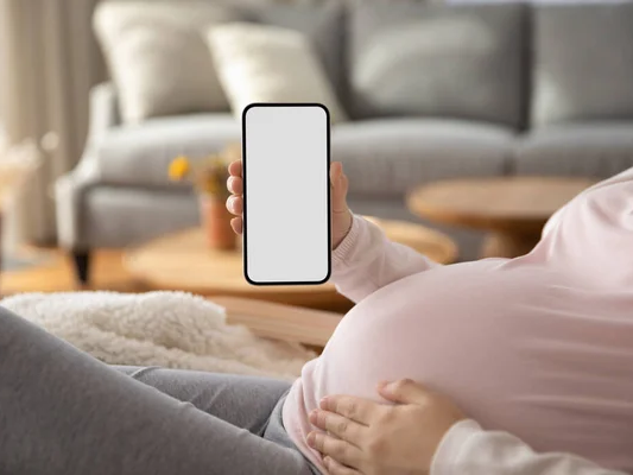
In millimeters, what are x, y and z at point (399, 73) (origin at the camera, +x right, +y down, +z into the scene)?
(316, -625, 3393)

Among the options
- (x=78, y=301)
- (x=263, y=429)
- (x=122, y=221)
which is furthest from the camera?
(x=122, y=221)

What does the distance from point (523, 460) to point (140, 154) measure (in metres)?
2.49

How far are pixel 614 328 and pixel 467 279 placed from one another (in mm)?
139

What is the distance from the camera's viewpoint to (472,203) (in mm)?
2291

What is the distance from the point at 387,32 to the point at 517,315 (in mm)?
2799

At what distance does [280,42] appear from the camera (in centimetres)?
327

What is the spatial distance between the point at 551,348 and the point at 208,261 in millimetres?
1348

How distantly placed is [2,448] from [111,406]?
0.09m

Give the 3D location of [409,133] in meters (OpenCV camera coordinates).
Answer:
(0.31, -0.35, 2.97)

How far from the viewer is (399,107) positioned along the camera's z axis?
11.2 feet

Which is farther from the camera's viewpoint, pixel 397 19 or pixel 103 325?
pixel 397 19

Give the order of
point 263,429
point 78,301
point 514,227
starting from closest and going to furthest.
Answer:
1. point 263,429
2. point 78,301
3. point 514,227

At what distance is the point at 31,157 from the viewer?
2791 mm

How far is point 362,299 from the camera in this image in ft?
2.90

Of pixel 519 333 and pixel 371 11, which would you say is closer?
pixel 519 333

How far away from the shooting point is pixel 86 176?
3051 mm

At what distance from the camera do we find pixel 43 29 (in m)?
3.61

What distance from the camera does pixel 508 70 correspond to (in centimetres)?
337

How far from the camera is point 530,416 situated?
28.3 inches

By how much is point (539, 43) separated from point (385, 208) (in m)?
0.98

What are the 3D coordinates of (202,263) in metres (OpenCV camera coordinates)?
(-0.26, 0.06, 2.00)

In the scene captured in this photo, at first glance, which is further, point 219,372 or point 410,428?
point 219,372
